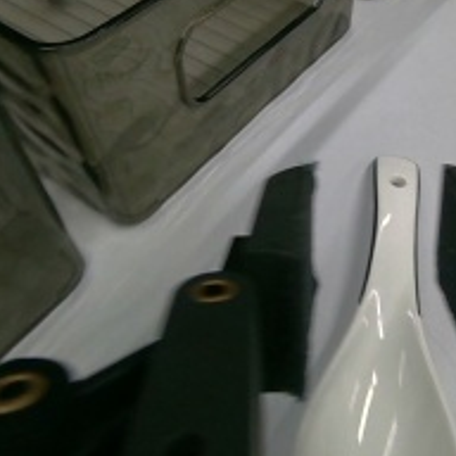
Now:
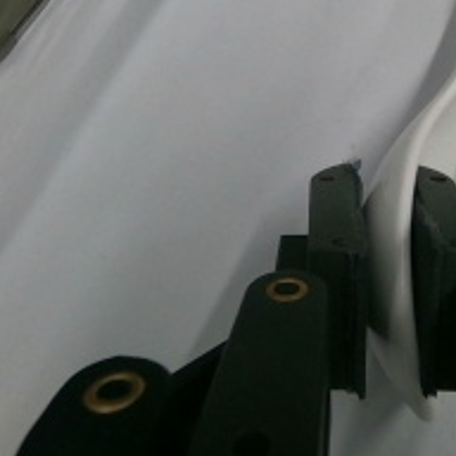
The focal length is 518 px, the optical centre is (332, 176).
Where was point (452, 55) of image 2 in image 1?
out of view
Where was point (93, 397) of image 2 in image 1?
on the gripper
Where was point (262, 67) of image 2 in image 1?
[348, 264]
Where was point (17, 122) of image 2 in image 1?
[148, 272]
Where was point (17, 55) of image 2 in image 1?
[158, 217]
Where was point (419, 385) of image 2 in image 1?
on the gripper
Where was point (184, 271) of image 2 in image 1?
hidden
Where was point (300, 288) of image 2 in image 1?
on the gripper
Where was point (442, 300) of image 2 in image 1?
on the gripper
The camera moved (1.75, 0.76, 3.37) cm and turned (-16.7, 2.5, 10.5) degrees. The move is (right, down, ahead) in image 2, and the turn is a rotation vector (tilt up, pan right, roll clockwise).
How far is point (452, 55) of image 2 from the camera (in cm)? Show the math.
Match in image 1: out of view, so can't triangulate
Depth by eye: about 14.2 cm
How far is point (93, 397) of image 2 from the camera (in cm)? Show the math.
Match in image 1: it moves with the camera, so can't triangulate
Depth by eye: about 5.5 cm
